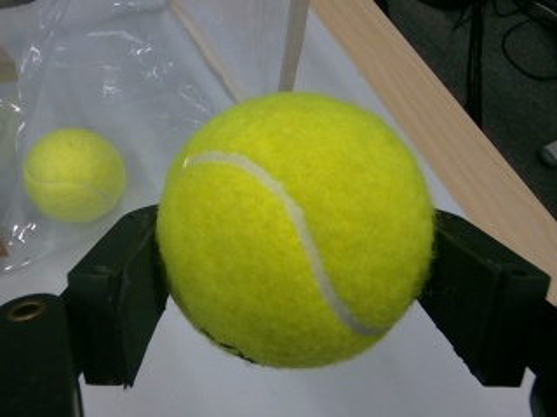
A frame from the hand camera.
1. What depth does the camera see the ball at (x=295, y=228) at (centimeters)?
6.6 cm.
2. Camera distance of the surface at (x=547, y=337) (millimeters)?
67 mm.
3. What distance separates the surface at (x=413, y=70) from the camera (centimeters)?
42.6 cm.
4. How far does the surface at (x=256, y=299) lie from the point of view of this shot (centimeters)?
6.8 cm.
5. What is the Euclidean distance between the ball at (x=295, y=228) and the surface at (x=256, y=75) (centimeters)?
32.5 cm.
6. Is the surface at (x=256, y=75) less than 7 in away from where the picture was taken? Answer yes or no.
No.
